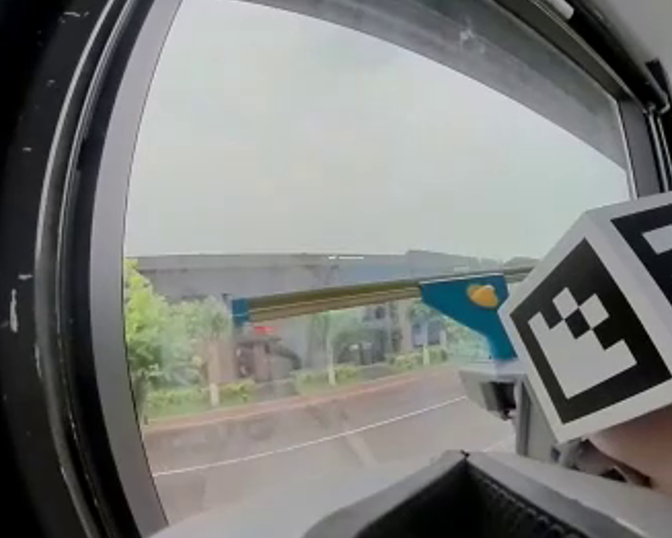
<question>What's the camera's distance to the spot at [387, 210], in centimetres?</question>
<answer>~28.8 centimetres</answer>
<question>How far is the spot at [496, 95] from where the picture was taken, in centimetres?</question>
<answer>~34.4 centimetres</answer>
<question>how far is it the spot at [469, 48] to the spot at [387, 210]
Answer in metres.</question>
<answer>~0.260 metres</answer>
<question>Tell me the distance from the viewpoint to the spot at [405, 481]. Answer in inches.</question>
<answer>~3.0 inches</answer>
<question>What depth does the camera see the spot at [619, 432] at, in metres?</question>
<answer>~0.075 metres</answer>
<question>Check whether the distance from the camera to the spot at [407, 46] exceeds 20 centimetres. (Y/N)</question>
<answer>Y</answer>
